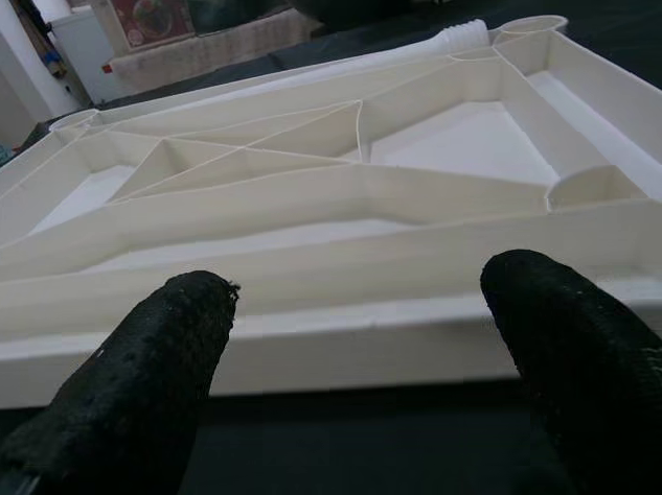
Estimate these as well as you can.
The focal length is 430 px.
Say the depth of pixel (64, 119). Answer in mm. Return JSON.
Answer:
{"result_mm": 366}
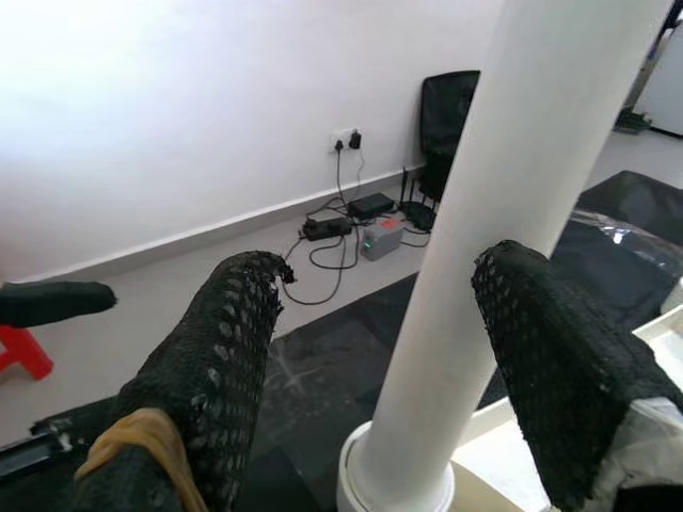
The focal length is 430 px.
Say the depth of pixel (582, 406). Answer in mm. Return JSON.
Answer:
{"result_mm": 61}
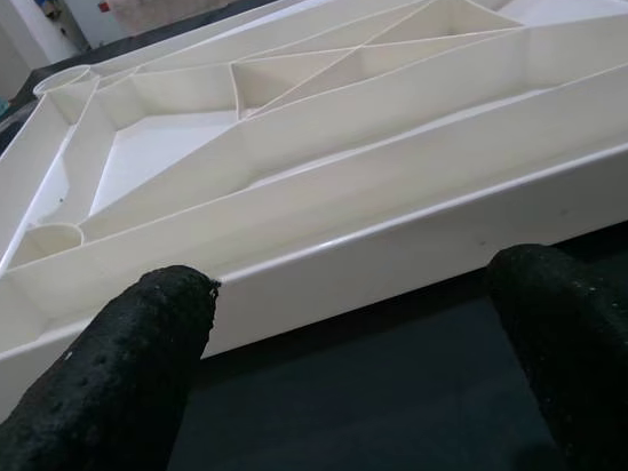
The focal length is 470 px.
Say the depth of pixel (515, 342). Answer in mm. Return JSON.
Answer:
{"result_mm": 91}
